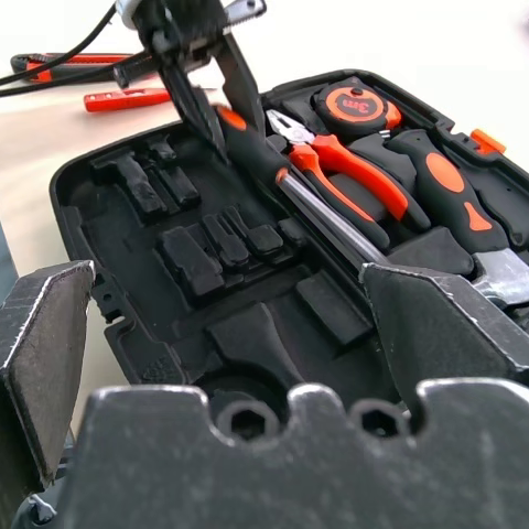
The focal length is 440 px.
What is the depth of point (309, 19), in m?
0.495
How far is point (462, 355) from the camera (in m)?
0.066
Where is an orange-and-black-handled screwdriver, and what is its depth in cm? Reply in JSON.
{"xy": [445, 193], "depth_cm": 28.0}
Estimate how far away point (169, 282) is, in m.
0.270
